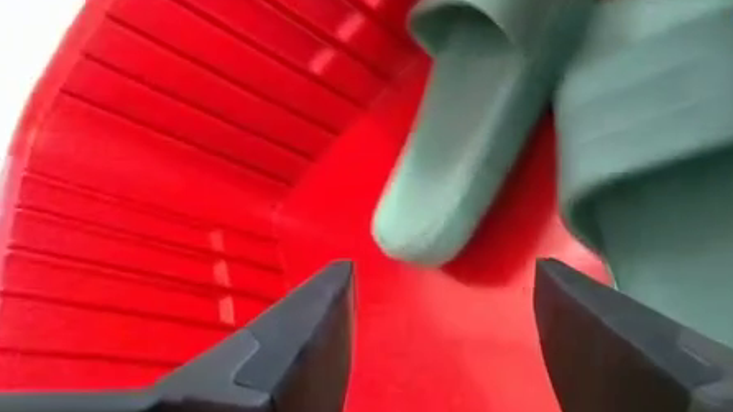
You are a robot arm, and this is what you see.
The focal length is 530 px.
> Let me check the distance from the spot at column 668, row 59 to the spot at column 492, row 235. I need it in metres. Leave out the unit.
0.134
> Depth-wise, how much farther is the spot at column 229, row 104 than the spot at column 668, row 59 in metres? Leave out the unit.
0.188
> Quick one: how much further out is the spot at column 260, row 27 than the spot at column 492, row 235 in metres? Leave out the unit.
0.051
